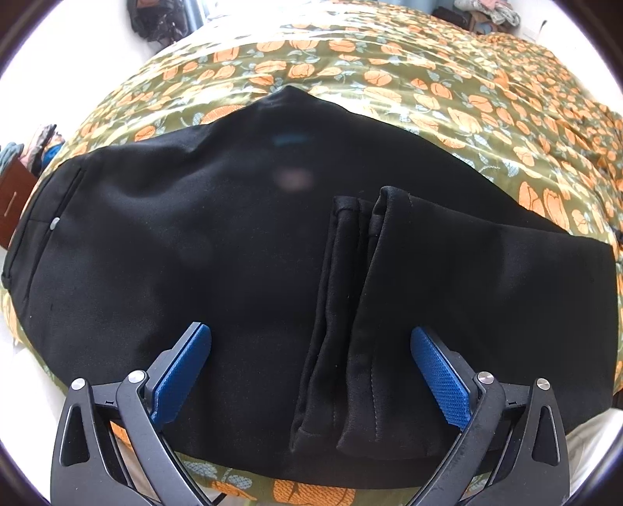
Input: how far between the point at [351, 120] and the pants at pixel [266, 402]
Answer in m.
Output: about 0.182 m
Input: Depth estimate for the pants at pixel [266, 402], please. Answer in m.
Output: about 0.094 m
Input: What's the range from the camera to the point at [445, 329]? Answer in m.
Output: about 0.103 m
